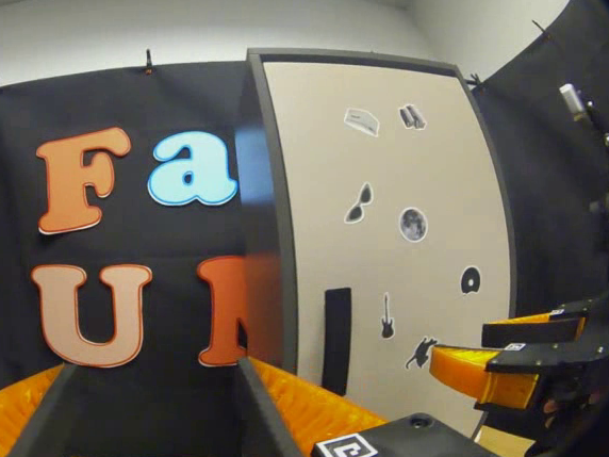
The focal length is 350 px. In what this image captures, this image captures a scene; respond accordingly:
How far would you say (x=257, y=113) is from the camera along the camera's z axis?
43.6 centimetres

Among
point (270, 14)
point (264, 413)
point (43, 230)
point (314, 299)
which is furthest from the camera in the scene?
point (270, 14)

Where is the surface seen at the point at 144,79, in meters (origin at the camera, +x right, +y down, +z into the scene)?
(-0.452, -0.527, 0.864)

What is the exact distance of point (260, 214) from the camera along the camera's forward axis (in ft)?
1.667

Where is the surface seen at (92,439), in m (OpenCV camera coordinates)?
(-0.479, 0.681, 0.631)

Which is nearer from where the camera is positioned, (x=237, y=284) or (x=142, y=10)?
(x=237, y=284)

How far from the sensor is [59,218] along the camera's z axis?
68.6 centimetres

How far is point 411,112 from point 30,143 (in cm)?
94.1

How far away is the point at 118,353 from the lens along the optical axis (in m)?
0.684

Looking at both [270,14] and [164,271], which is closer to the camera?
[164,271]

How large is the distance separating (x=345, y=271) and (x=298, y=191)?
11.7cm

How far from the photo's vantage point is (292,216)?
39.2 centimetres

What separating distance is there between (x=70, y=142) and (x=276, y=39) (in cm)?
134.5

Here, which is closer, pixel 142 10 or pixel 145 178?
pixel 145 178

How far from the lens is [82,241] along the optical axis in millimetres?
698

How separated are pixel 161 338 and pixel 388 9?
263.8 centimetres

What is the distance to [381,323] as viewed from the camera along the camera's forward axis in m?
0.396

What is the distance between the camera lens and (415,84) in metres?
0.480

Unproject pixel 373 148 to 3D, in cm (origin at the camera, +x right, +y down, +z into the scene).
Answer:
(9.6, -11.2, 43.4)

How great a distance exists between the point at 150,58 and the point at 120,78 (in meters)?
0.139

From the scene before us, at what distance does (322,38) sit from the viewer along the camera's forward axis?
170.8 centimetres

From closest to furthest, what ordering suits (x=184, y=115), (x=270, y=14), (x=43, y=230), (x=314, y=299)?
(x=314, y=299)
(x=43, y=230)
(x=184, y=115)
(x=270, y=14)

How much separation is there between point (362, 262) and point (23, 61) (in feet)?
5.935
